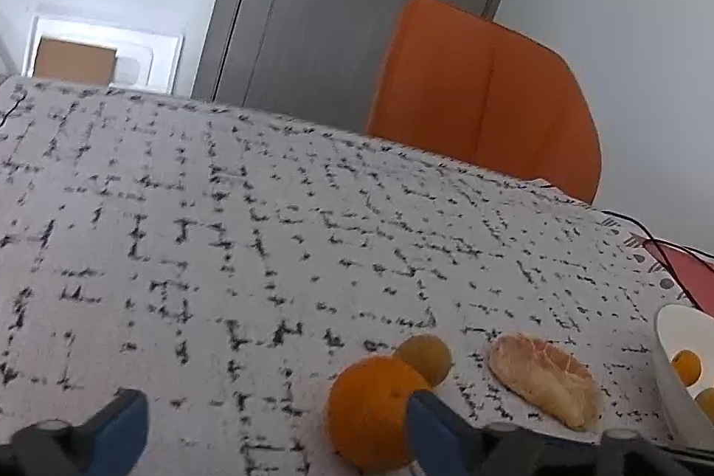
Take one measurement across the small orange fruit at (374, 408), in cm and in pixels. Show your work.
Physical size ≈ 4.2 cm
Opposite edges: (360, 469), (388, 356)
Size in the image = sqrt((388 - 360)^2 + (469 - 356)^2) = 116 px
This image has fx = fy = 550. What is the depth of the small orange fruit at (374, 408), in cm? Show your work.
Distance from the camera = focal length * physical size / size in the image = 550 * 4.2 / 116 = 19.9 cm
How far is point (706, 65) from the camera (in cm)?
83.5
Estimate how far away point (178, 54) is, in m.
1.547
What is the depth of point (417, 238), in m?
0.362
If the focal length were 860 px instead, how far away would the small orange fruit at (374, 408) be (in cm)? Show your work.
Distance from the camera = focal length * physical size / size in the image = 860 * 4.2 / 116 = 31.1 cm
